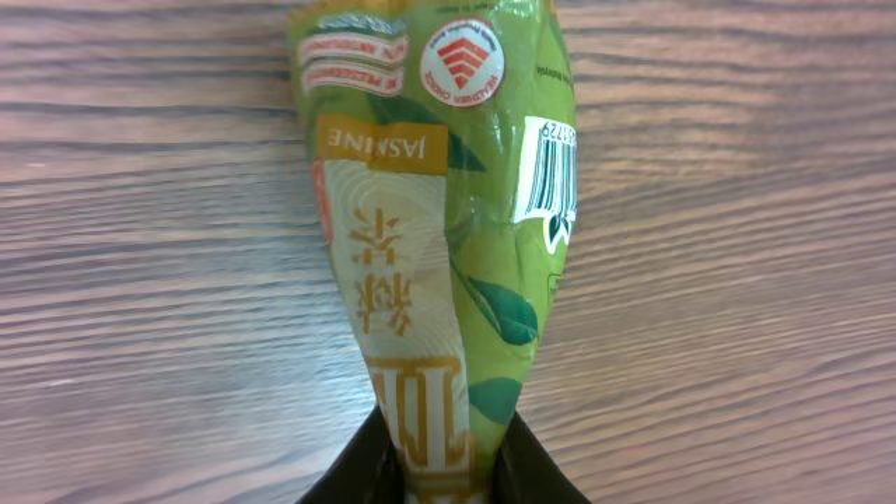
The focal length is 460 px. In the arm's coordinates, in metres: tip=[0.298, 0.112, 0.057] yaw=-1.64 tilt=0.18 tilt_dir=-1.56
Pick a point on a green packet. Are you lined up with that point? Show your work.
Green packet: at (434, 79)
Going straight down, the gripper lands at: (410, 278)
Gap right in the picture ≈ -0.002 m
Gap up in the picture ≈ 0.066 m
Picture right, in the arm's axes = (cos(yaw), sin(yaw)) = (cos(-1.64), sin(-1.64)) = (-0.069, -0.998)
Picture up, in the arm's axes = (-sin(yaw), cos(yaw)) = (0.998, -0.069)
Move = gap right · picture right + gap up · picture up = -0.002 · (-0.069, -0.998) + 0.066 · (0.998, -0.069) = (0.066, -0.003) m
Goal = tip + move = (0.298, 0.112) + (0.066, -0.003) = (0.364, 0.109) m
Length of the move = √(0.066² + (-0.003)²) = 0.066 m
Lined up (within 0.02 m)? 0.066 ≥ 0.02, so no
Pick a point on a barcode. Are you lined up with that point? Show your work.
Barcode: at (546, 189)
Going straight down, the gripper lands at: (410, 278)
Gap right in the picture ≈ 0.016 m
Gap up in the picture ≈ 0.049 m
Picture right, in the arm's axes = (cos(yaw), sin(yaw)) = (cos(-1.64), sin(-1.64)) = (-0.069, -0.998)
Picture up, in the arm's axes = (-sin(yaw), cos(yaw)) = (0.998, -0.069)
Move = gap right · picture right + gap up · picture up = 0.016 · (-0.069, -0.998) + 0.049 · (0.998, -0.069) = (0.048, -0.019) m
Goal = tip + move = (0.298, 0.112) + (0.048, -0.019) = (0.346, 0.093) m
Length of the move = √(0.048² + (-0.019)²) = 0.052 m
Lined up (within 0.02 m)? 0.052 ≥ 0.02, so no
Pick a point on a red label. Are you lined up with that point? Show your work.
Red label: at (318, 163)
Going straight down, the gripper lands at: (410, 278)
Gap right in the picture ≈ -0.020 m
Gap up in the picture ≈ 0.053 m
Picture right, in the arm's axes = (cos(yaw), sin(yaw)) = (cos(-1.64), sin(-1.64)) = (-0.069, -0.998)
Picture up, in the arm's axes = (-sin(yaw), cos(yaw)) = (0.998, -0.069)
Move = gap right · picture right + gap up · picture up = -0.020 · (-0.069, -0.998) + 0.053 · (0.998, -0.069) = (0.054, 0.016) m
Goal = tip + move = (0.298, 0.112) + (0.054, 0.016) = (0.352, 0.128) m
Length of the move = √(0.054² + 0.016²) = 0.056 m
Lined up (within 0.02 m)? 0.056 ≥ 0.02, so no
